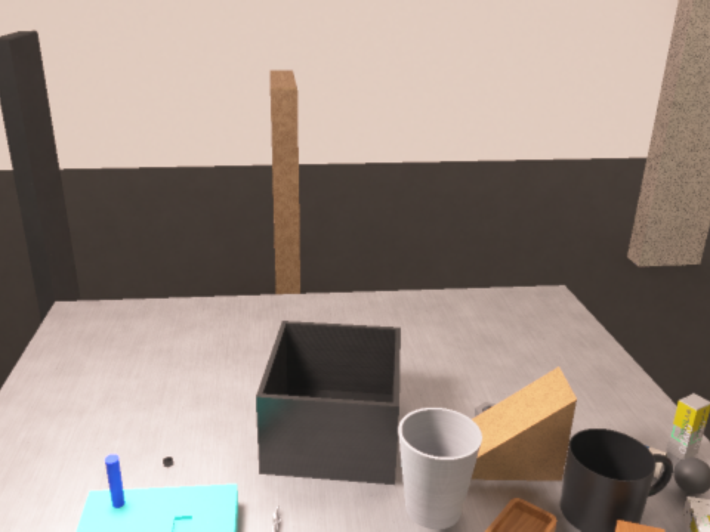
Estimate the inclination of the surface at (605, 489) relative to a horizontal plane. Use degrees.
90

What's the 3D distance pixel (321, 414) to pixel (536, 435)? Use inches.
10.2

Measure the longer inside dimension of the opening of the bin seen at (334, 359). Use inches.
6.9

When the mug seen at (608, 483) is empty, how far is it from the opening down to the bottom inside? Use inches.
3.2

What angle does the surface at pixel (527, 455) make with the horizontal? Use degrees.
90

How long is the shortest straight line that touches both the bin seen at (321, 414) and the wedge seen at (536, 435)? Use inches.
1.9

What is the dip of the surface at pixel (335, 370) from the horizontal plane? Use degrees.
90

